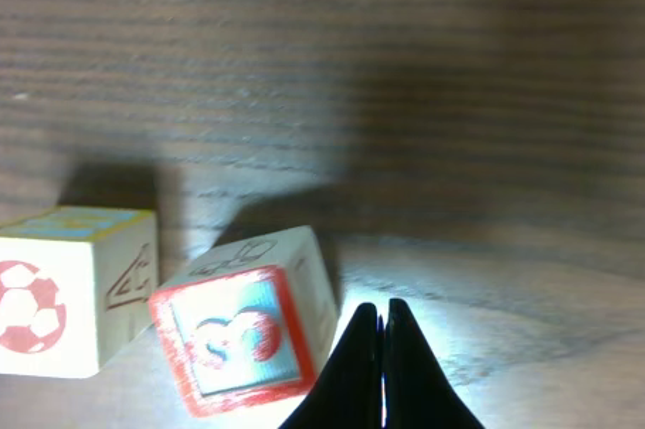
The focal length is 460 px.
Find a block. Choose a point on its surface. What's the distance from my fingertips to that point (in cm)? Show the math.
Where the fingertips would meet: at (373, 341), depth ≈ 9.5 cm
Block: at (55, 268), depth ≈ 9.6 cm
Forward = object depth - fingertip depth = 9.6 - 9.5 = 0.1 cm
Right of the fingertips ≈ -6.7 cm
Down from the fingertips ≈ -1.5 cm
Total distance = sqrt(forward^2 + right^2 + down^2) = sqrt(0.1^2 + (-6.7)^2 + (-1.5)^2) = 6.9 cm
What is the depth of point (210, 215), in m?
0.123
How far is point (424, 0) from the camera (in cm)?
11.3
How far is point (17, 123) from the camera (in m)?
0.122
